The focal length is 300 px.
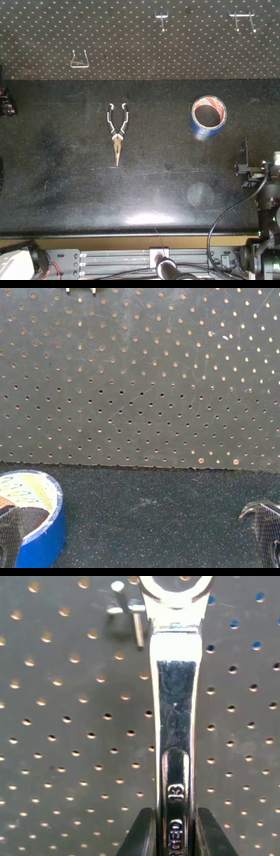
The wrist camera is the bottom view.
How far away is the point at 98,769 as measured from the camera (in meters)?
0.214

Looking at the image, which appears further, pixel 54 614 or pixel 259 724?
pixel 259 724

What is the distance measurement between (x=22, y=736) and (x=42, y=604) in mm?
86

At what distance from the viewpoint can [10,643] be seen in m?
0.175

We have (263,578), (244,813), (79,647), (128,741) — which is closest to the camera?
(263,578)

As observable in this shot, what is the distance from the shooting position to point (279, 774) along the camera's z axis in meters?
0.206

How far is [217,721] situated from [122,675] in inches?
2.60

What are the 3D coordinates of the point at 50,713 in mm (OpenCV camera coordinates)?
(-55, -2, 194)

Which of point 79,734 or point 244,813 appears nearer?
point 79,734

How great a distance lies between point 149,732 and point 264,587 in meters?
0.107

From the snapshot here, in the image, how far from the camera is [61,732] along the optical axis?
200 mm

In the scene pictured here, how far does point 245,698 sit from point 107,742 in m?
0.094

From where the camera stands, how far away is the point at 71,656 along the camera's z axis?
176mm

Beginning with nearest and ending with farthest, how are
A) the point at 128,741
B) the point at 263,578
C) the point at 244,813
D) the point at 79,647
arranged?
the point at 263,578 < the point at 79,647 < the point at 128,741 < the point at 244,813

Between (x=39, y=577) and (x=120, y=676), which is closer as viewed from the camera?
(x=39, y=577)

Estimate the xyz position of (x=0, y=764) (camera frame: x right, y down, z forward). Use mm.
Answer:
(-95, 33, 216)

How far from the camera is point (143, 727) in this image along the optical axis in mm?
195

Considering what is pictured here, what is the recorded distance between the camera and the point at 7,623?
17.0 centimetres

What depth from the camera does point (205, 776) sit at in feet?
0.690

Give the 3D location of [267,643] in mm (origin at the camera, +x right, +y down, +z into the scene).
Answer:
(72, -41, 164)

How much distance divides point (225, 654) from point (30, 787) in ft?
0.539

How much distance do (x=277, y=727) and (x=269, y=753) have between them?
0.068 feet

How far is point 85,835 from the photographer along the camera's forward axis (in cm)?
24.6
